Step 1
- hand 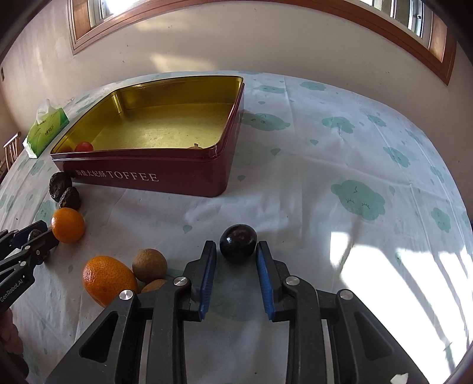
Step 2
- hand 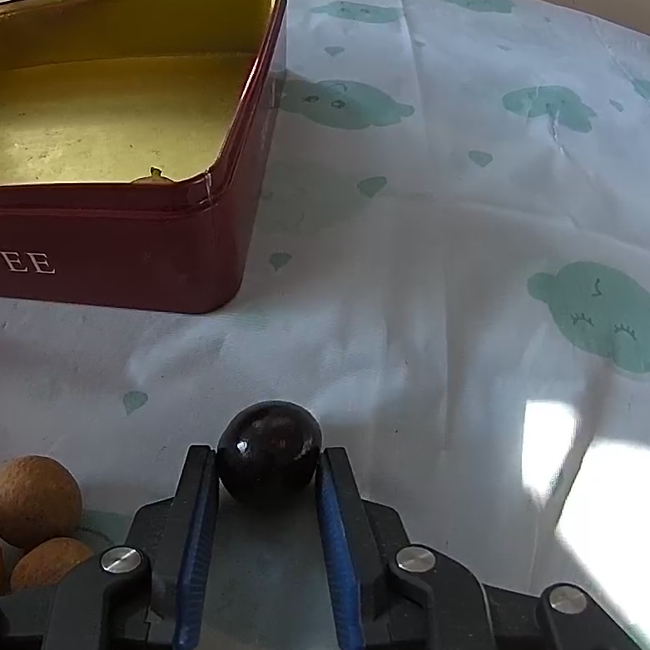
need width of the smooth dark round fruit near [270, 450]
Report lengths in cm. 2.3cm or so.
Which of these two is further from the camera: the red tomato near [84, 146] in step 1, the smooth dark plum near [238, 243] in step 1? Farther: the red tomato
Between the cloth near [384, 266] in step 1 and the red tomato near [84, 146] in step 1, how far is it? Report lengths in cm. Around 36.4cm.
